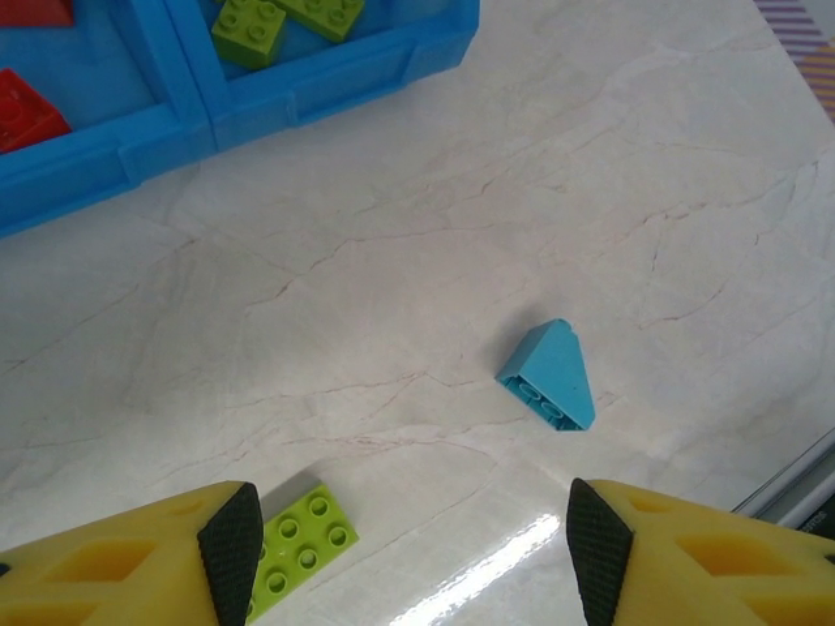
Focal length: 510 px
If the gripper closed right now aiming at the flat lime green lego at (303, 549), on which side of the flat lime green lego at (303, 549), from the camera's view, would the gripper close, left or right?
Answer: right
If the robot clears objects from left to right in the image, which does it pick first, the flat lime green lego at (303, 549) or the blue wedge at (551, 374)?
Answer: the flat lime green lego
Would the blue wedge at (551, 374) have a smaller row number than the flat lime green lego at (303, 549) in an image array where row 0 is the top?
Answer: yes
